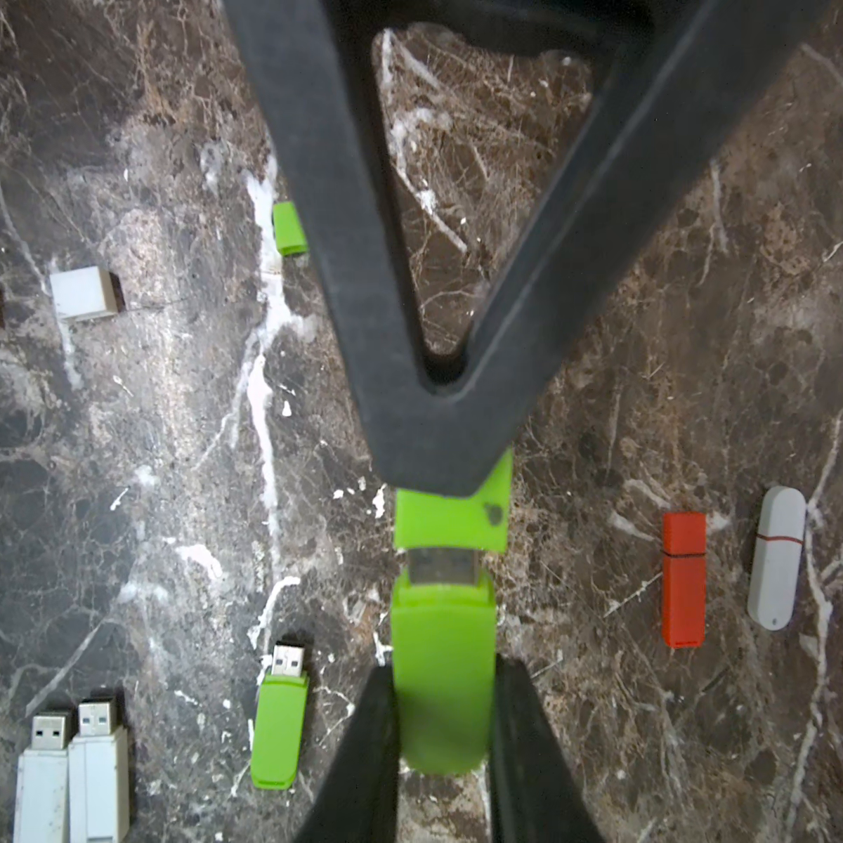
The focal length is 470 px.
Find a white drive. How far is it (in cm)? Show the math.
Pixel: (776, 558)
Edges: (766, 629), (787, 487)
Span in pixels = √((787 − 766)² + (629 − 487)²) = 144 px
Real span ≈ 6.1 cm
Distance from the camera = focal length × real span / span in pixels = 470 × 6.1 / 144 = 19.9 cm
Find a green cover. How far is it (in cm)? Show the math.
Pixel: (453, 514)
Edges: (395, 498), (509, 501)
Span in pixels = √((509 − 395)² + (501 − 498)²) = 114 px
Real span ≈ 1.8 cm
Distance from the camera = focal length × real span / span in pixels = 470 × 1.8 / 114 = 7.4 cm
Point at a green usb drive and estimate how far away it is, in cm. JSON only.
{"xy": [444, 657], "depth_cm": 8.4}
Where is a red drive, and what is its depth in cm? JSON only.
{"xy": [683, 579], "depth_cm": 20.6}
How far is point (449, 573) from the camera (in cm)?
8.1
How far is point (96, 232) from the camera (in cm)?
18.3
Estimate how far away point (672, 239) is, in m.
0.208
